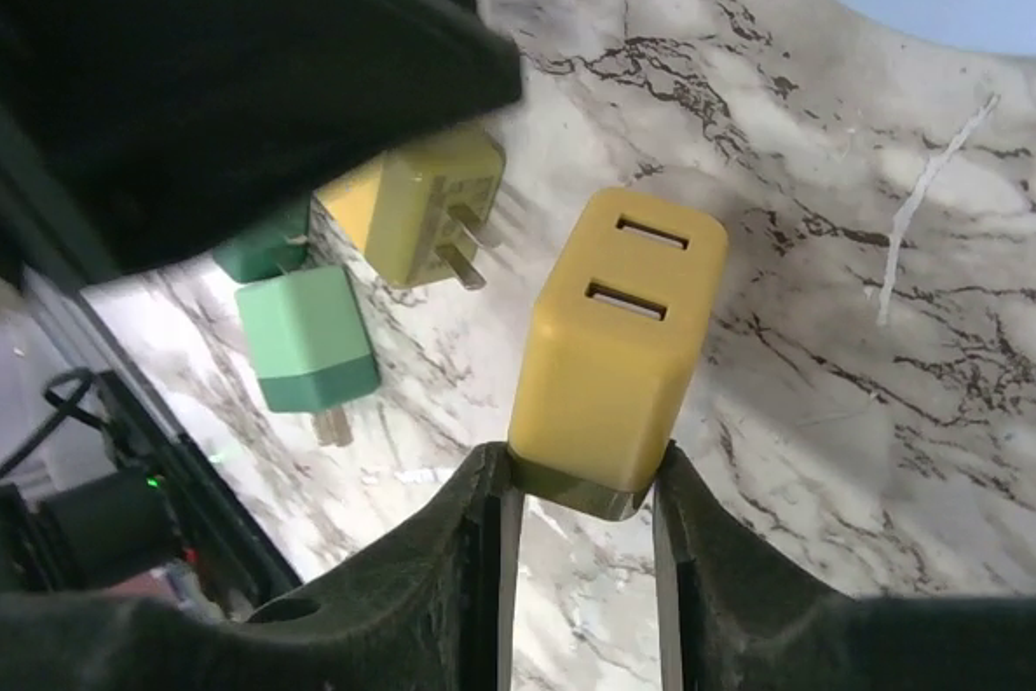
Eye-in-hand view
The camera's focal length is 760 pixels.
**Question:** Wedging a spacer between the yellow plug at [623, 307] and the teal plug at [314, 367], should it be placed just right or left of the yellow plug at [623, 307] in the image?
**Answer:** Left

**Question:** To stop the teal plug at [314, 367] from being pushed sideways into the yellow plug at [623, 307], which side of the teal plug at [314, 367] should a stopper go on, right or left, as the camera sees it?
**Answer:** Right

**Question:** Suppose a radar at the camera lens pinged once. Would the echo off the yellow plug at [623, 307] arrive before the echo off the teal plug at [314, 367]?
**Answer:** Yes

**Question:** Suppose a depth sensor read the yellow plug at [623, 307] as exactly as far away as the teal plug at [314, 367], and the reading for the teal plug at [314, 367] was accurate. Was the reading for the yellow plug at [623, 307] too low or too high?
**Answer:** Too high

